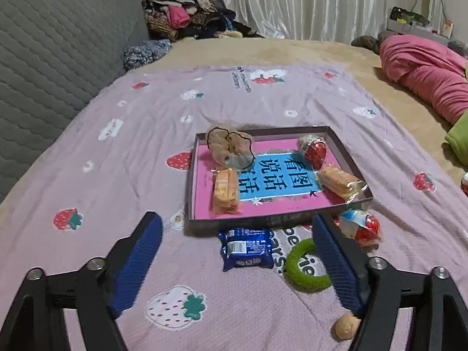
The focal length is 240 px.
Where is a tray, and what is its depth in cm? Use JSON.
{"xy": [280, 173], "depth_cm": 44.3}
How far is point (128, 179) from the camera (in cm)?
42.4
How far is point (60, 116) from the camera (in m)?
0.618
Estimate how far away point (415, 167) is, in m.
0.428
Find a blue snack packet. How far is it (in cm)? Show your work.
Pixel: (244, 246)
Endpoints: (220, 250), (271, 247)
Span in pixels = √((271 - 220)² + (250 - 247)²) = 51 px
Actual span ≈ 7.1 cm
Depth = focal length · actual span / span in pixels = 240 · 7.1 / 51 = 33.4 cm
